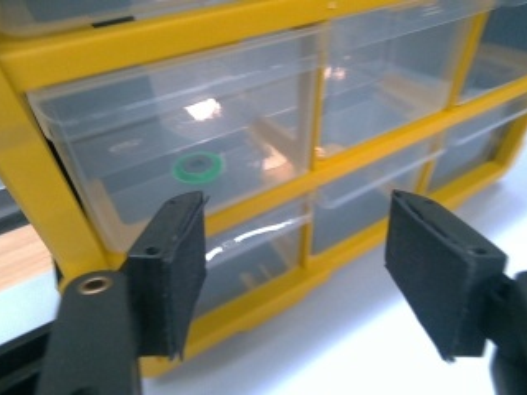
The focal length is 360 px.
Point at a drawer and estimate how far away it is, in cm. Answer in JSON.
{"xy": [165, 129], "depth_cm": 14.0}
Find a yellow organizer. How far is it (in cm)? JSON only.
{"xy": [293, 106], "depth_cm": 17.2}
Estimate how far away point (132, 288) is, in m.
0.071
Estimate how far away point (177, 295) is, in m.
0.076
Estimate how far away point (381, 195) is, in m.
0.285
